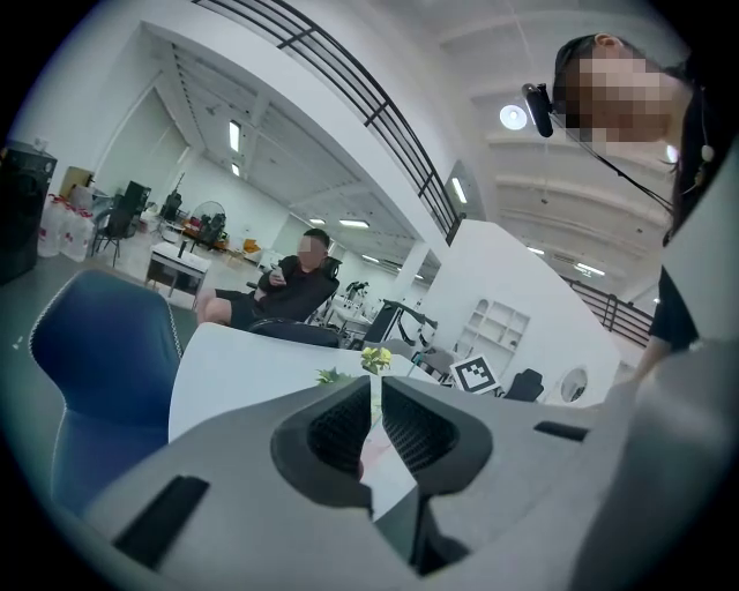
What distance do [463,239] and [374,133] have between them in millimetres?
2757

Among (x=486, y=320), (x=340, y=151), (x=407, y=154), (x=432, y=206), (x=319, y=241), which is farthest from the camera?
(x=432, y=206)

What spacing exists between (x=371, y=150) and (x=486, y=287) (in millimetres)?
2926

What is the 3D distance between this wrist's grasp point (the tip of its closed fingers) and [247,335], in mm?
561

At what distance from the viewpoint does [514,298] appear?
2560mm

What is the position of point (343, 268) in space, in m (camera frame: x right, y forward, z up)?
(-0.987, 6.139, 0.914)

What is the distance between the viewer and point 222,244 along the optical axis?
416.1cm

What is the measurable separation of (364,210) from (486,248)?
2.709 meters

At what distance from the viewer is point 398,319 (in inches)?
97.37

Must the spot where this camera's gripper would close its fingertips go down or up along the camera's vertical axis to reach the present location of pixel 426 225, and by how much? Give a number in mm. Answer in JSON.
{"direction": "up", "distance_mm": 1300}

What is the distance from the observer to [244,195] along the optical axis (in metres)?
4.021

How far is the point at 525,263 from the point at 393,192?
2736 millimetres

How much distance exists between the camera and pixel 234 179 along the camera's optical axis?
3.656 m

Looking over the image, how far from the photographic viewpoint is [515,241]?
2.814 meters

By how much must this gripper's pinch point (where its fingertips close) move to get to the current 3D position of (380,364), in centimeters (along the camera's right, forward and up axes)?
(2.4, 46.7, -19.0)

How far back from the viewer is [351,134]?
5.199 ft

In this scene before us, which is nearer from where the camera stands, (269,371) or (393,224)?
(269,371)

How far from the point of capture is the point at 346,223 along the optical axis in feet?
13.974

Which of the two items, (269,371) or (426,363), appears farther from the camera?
(426,363)

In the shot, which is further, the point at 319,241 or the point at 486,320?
the point at 486,320

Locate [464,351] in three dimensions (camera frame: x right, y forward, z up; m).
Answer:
(1.618, 2.724, -1.000)

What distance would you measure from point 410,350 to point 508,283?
260.8 centimetres

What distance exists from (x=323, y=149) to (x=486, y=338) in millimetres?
3975

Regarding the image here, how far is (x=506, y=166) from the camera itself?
12.301 ft

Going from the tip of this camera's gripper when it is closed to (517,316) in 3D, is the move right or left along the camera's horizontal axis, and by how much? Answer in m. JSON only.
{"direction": "right", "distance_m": 2.480}

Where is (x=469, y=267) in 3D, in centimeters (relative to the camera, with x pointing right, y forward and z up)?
(198.1, 322.7, 53.9)

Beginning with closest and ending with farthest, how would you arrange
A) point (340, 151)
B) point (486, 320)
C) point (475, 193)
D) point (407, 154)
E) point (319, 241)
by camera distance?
point (319, 241), point (340, 151), point (407, 154), point (486, 320), point (475, 193)
